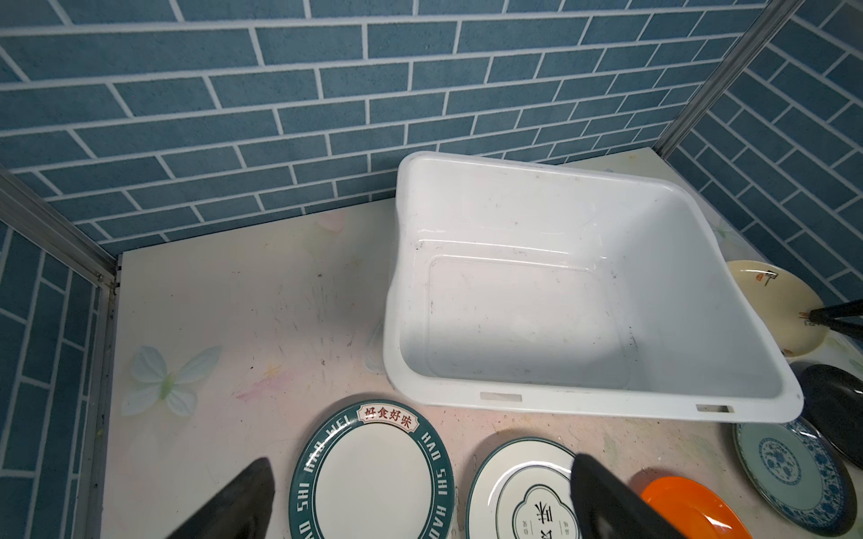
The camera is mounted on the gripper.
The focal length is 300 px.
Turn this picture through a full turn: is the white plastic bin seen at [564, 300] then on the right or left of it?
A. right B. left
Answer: A.
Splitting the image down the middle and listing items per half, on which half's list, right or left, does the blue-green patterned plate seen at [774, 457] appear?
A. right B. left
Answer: A.
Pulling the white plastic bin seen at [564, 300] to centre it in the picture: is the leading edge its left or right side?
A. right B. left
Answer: B.
